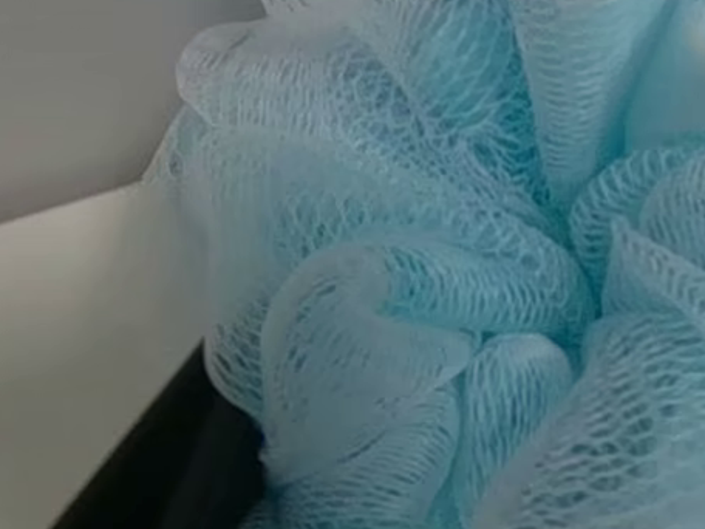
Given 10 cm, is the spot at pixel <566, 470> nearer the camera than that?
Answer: Yes
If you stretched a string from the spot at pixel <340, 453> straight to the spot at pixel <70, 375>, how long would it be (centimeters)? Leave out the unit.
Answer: 12.6
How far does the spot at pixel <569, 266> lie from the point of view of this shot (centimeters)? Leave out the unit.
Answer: 8.9
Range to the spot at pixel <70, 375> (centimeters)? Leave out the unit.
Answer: 19.8
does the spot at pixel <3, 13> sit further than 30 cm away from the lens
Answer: No
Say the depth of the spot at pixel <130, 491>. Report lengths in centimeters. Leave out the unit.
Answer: 8.9
